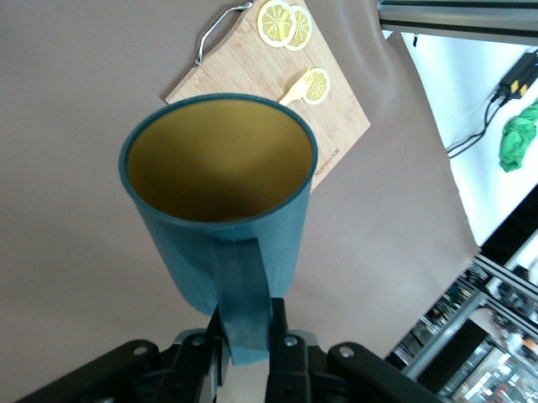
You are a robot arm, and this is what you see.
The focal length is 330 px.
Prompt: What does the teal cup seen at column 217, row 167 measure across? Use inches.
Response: It's about 2.7in across.

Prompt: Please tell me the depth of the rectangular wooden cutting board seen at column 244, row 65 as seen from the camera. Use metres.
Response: 0.462m or so.

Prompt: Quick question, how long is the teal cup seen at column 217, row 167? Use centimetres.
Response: I'd guess 10.5cm.

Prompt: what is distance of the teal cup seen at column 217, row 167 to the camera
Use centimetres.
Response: Roughly 18.1cm.

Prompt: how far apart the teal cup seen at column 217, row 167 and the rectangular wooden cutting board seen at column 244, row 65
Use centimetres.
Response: Estimated: 33.3cm.

